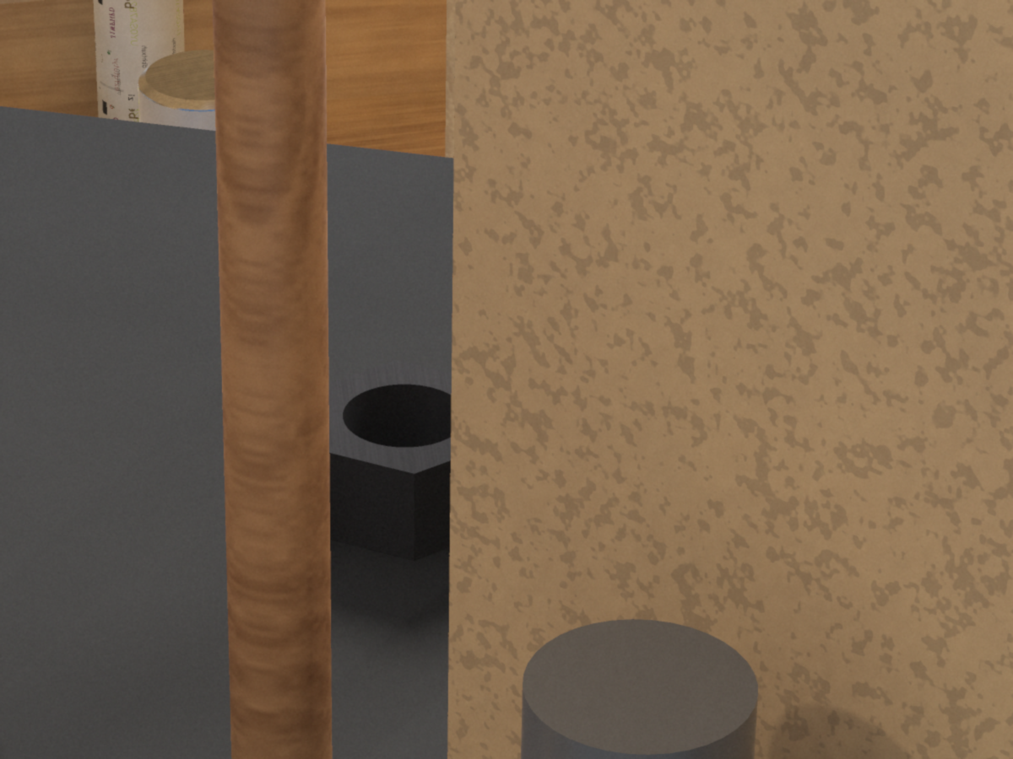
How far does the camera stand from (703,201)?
0.49 metres

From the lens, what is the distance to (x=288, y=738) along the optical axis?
65.5 cm

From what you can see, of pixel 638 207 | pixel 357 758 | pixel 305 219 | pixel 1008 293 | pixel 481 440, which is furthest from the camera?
pixel 357 758

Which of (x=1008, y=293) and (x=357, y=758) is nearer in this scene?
(x=1008, y=293)

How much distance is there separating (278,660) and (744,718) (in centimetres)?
19.3

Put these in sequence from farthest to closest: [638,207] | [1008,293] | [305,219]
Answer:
[305,219] → [638,207] → [1008,293]

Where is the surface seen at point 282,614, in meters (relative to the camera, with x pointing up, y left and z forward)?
(-0.041, 0.039, 0.641)

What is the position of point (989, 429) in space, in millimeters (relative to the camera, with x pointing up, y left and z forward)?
(-6, -62, 474)

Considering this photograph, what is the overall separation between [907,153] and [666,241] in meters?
0.04

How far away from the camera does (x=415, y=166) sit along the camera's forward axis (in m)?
0.88

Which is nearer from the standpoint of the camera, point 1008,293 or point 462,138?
point 1008,293

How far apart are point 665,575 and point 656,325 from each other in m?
0.04

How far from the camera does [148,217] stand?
2.805 ft

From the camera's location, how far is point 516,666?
550mm

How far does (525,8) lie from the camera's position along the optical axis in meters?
0.50

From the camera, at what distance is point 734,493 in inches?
19.98

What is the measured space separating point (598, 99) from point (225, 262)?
131mm

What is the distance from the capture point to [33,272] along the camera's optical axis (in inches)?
32.71

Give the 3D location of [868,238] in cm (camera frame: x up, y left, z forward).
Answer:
(1.8, -4.6, 47.5)

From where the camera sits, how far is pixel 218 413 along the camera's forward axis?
30.67 inches

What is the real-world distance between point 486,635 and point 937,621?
0.276ft

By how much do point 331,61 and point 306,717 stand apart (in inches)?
65.95
